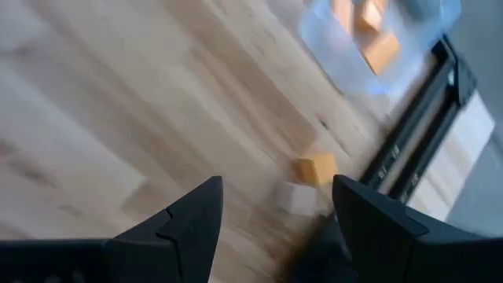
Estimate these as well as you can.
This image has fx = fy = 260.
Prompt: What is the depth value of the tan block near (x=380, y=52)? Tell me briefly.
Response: Looks like 316 mm.

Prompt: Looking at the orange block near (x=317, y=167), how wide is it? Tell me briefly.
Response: I'd estimate 44 mm.

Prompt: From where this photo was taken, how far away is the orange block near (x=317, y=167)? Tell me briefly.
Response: It's roughly 282 mm from the lens.

